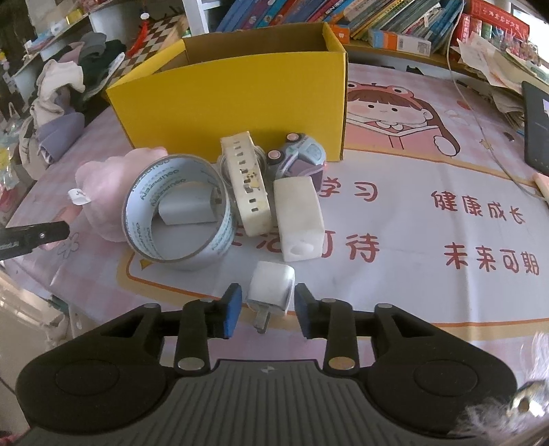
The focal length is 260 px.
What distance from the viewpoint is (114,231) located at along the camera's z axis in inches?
7.60

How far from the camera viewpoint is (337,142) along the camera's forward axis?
0.745 ft

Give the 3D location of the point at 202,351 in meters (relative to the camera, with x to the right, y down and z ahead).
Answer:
(-0.017, 0.033, 0.062)

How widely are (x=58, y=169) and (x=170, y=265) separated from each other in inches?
15.80

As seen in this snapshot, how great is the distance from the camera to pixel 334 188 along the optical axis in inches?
9.14

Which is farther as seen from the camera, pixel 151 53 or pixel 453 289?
pixel 151 53

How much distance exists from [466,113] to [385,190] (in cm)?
29.6

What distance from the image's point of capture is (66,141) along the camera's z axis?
0.381m

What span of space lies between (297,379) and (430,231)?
0.199m

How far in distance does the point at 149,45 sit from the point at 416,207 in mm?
652

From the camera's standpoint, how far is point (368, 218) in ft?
0.681

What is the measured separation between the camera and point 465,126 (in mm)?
285

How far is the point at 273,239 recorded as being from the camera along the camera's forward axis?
20.7cm

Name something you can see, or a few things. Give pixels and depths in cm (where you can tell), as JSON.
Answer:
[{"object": "dark tablet", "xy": [537, 127]}, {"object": "white block", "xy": [299, 216], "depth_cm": 16.7}, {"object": "tape roll", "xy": [178, 213], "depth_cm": 21.0}, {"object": "white plug adapter", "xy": [271, 286], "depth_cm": 14.0}, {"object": "white power strip", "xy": [247, 185], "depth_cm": 16.8}, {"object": "toy car", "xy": [302, 156], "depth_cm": 20.5}]

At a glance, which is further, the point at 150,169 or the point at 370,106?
the point at 370,106

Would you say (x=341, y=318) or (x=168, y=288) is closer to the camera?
(x=341, y=318)

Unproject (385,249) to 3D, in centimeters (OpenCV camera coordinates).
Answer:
(9.4, 1.7, 18.7)

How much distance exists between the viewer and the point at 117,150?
340 mm
